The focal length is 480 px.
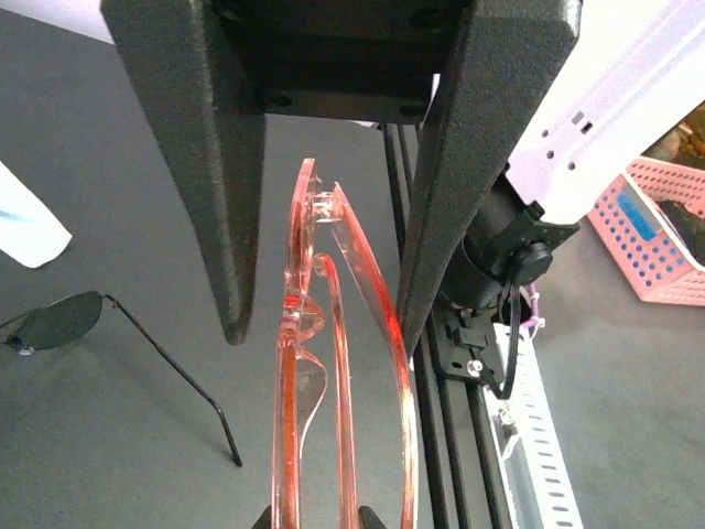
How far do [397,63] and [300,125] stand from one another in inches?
19.45

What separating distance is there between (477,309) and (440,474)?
16.2 cm

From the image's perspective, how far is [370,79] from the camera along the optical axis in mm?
116

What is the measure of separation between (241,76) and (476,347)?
394mm

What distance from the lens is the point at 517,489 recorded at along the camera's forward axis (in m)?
0.39

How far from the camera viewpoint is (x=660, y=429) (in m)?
0.51

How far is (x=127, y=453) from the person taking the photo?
29.4 cm

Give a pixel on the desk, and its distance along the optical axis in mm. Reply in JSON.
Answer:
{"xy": [126, 475], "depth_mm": 286}

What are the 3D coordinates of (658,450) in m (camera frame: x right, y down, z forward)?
(0.301, 0.183, 0.488)

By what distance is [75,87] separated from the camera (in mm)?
469

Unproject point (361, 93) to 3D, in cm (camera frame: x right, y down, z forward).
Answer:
(0.2, -4.3, 12.1)

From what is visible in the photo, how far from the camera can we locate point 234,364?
36.0cm

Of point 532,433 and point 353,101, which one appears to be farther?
point 532,433

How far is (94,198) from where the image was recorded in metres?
0.40

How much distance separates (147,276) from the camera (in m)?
0.38

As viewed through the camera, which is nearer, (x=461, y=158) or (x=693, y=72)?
(x=461, y=158)

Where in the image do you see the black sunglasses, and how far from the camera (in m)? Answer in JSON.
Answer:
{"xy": [61, 320], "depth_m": 0.291}

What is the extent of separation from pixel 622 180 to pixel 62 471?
27.73 inches

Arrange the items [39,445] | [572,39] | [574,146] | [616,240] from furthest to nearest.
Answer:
1. [616,240]
2. [574,146]
3. [39,445]
4. [572,39]
